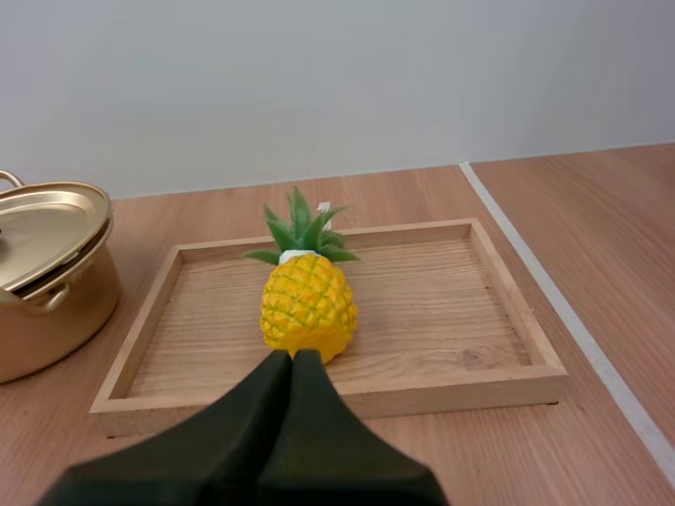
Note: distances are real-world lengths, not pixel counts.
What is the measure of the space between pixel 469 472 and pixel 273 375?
0.517 ft

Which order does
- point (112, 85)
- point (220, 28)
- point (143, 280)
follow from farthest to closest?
point (112, 85)
point (220, 28)
point (143, 280)

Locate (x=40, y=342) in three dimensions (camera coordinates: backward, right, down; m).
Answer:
(-0.262, -0.194, 0.055)

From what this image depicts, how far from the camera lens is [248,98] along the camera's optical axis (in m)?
0.423

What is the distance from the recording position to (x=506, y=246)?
0.347m

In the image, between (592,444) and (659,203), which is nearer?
(592,444)

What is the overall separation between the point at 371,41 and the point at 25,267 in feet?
1.132

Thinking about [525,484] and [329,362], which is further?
[329,362]

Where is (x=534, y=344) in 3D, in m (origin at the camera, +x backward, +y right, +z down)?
(-0.235, 0.112, 0.051)

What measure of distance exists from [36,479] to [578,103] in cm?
56.3

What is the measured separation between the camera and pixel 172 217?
440 millimetres

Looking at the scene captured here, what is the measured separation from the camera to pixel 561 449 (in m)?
0.208

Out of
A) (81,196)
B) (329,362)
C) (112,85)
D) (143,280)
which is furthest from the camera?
(112,85)

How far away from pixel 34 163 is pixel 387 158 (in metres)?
0.400

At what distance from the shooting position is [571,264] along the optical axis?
322 mm

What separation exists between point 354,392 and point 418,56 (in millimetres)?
340

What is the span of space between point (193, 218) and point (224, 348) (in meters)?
0.206

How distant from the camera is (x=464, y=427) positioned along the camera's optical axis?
22.3 centimetres

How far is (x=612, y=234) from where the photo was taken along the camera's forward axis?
34.7cm

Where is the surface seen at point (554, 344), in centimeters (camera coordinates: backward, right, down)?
(-26.2, 13.8, 5.6)

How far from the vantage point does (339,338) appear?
0.230 meters

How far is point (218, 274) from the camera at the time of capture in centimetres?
33.7

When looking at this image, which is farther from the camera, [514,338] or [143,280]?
[143,280]
